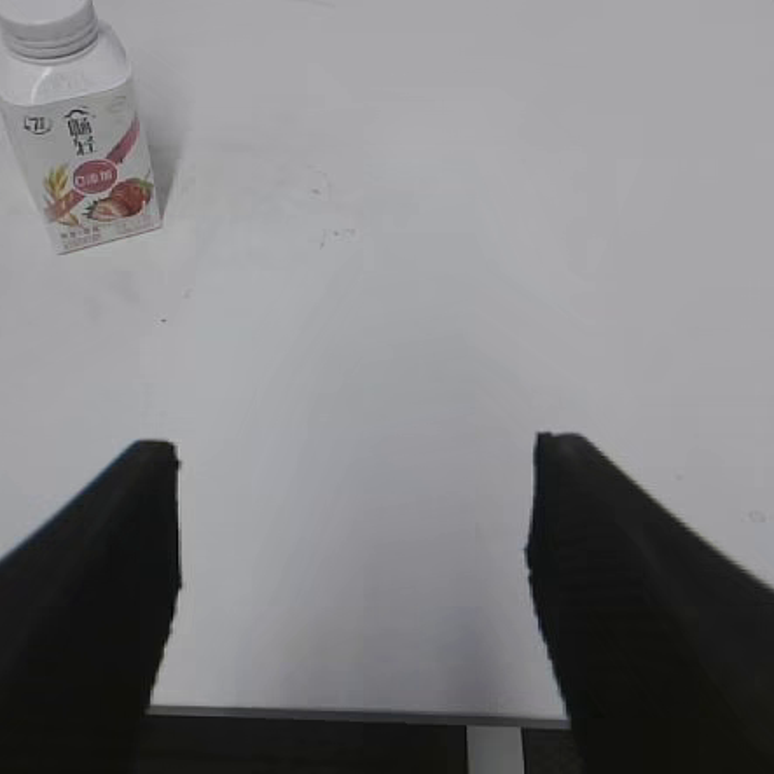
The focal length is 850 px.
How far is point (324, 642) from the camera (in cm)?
33.0
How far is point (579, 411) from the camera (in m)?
0.399
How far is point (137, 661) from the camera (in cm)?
10.1
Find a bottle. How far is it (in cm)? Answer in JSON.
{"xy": [76, 152], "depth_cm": 37.8}
